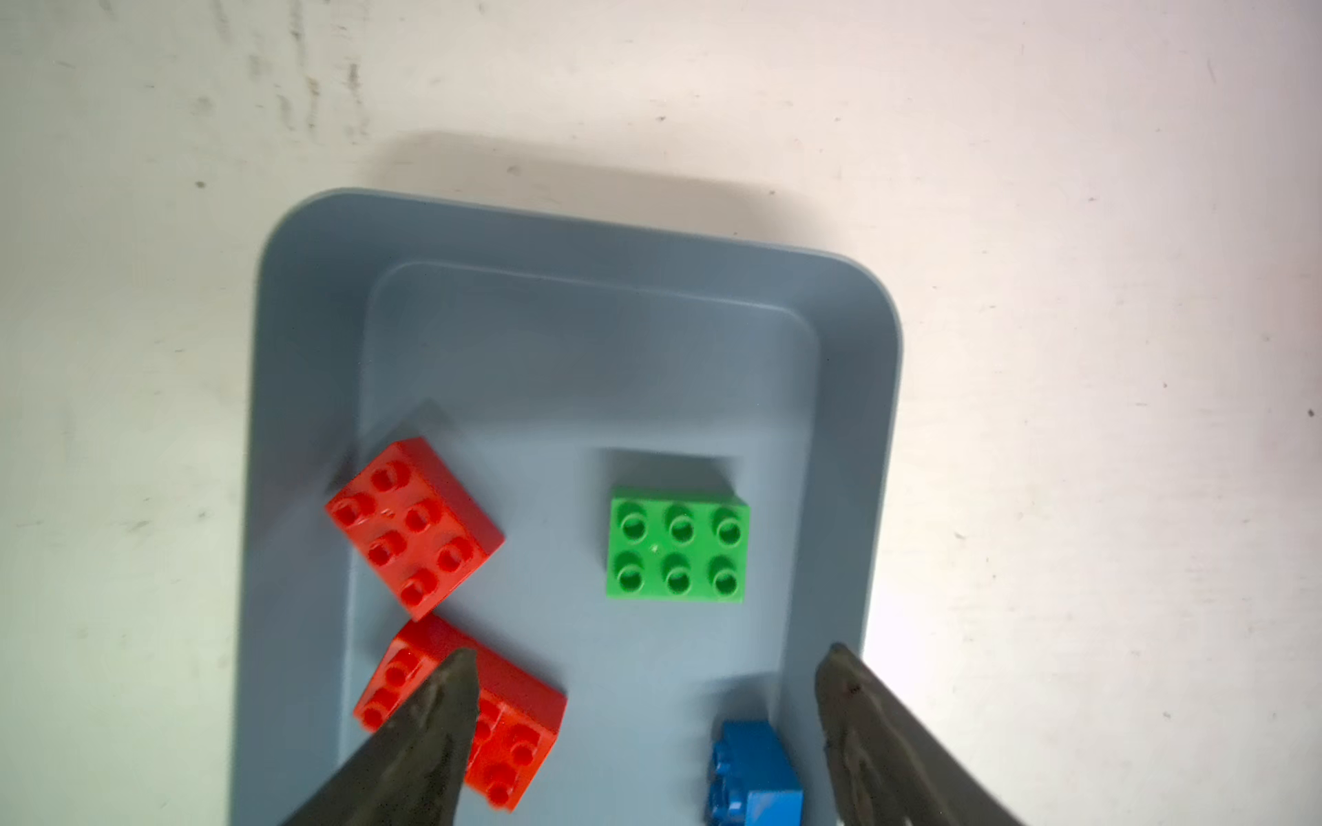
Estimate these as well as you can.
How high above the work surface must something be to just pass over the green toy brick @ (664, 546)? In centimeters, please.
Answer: 2.5
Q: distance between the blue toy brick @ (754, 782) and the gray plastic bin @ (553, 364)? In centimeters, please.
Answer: 15.4
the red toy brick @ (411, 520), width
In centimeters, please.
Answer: 4.6
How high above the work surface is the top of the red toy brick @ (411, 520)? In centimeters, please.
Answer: 2.5
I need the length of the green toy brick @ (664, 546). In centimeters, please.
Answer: 4.8
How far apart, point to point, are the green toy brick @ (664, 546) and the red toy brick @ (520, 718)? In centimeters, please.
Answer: 7.4
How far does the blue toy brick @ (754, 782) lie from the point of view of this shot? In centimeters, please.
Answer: 15.8
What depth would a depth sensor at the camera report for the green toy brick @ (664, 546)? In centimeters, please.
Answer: 15.9
